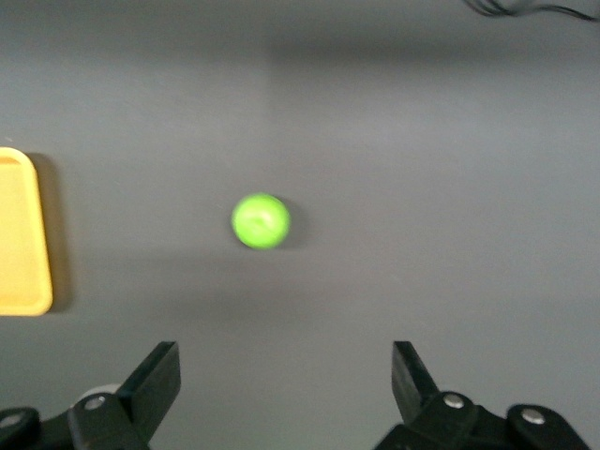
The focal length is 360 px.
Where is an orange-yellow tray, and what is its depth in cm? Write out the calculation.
Pixel: (25, 285)
Edge pixels: (26, 157), (26, 314)
Size in the image = 314 − 157 = 157 px
True size ≈ 25.3 cm
Depth = focal length × true size ÷ size in the image = 360 × 25.3 ÷ 157 = 58.0 cm
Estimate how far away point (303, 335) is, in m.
0.58
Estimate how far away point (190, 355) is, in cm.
59.7
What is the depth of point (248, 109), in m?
0.52
